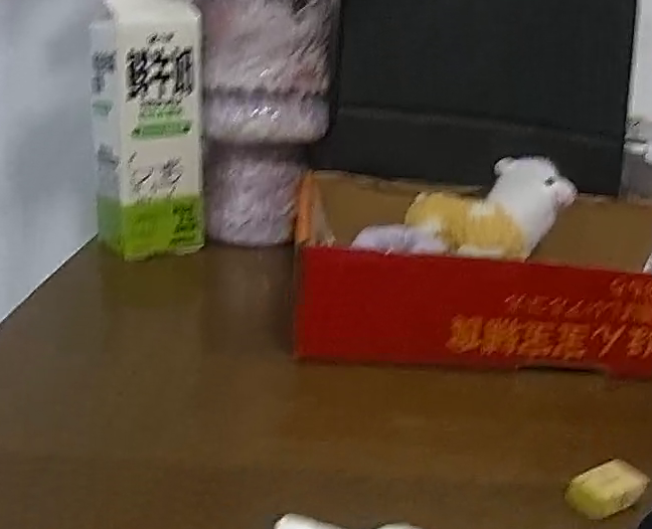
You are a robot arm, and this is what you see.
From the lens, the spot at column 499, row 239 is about 56 centimetres away.
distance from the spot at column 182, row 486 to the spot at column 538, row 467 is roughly 17 centimetres
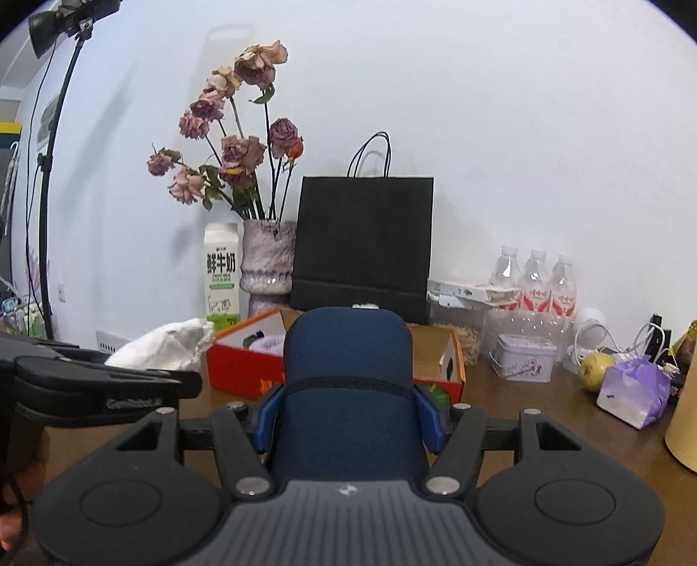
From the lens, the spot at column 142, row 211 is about 85 centimetres away.
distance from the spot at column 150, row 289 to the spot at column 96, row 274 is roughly 37 centimetres
